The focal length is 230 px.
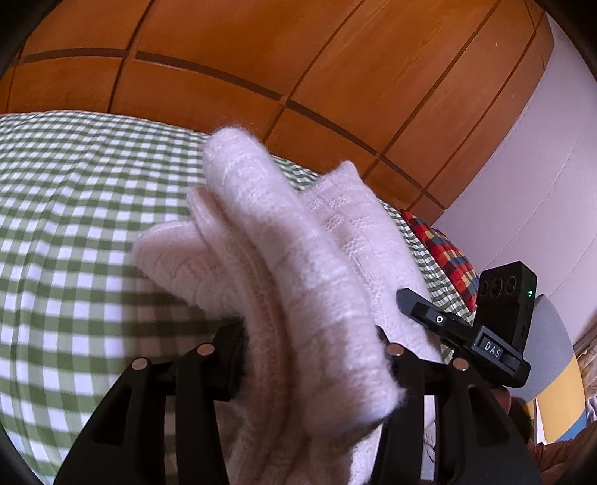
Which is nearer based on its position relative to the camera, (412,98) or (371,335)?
(371,335)

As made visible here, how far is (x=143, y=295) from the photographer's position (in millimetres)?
159

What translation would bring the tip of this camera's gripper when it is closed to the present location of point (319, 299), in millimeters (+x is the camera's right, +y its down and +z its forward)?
(8, -17, -47)

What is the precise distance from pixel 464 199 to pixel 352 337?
1356mm

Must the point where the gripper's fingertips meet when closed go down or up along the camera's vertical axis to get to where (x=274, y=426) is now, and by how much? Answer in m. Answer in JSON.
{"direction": "down", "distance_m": 0.046}

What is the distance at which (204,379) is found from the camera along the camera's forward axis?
0.213ft

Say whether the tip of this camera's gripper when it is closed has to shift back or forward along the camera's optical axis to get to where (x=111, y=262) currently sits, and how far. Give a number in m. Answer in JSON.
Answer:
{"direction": "forward", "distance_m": 0.027}

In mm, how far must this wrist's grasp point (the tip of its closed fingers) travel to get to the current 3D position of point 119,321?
139

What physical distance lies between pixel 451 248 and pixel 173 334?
3.364 feet

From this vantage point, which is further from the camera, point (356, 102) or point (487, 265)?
point (487, 265)

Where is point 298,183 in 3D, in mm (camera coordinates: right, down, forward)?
(1, -146, 487)

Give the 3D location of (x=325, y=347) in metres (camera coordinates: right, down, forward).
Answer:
(0.010, 0.035, 0.077)

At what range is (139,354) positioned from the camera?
0.409ft

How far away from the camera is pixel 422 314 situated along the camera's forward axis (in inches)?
5.70

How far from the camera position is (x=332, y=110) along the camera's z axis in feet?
1.639

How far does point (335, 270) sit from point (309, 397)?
2.01 inches

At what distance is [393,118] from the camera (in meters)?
0.565

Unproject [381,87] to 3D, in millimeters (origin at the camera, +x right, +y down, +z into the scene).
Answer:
(225, -439, 476)

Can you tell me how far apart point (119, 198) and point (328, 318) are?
0.874 ft

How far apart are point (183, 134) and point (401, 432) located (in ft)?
1.665

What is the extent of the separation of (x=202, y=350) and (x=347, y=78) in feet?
1.976

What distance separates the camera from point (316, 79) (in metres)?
0.419

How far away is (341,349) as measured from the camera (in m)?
0.074

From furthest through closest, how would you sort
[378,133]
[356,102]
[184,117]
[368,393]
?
[378,133], [356,102], [184,117], [368,393]

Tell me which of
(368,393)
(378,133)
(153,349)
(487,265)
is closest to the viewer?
(368,393)

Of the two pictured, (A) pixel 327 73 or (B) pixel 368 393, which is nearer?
(B) pixel 368 393

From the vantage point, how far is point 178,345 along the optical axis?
149 mm
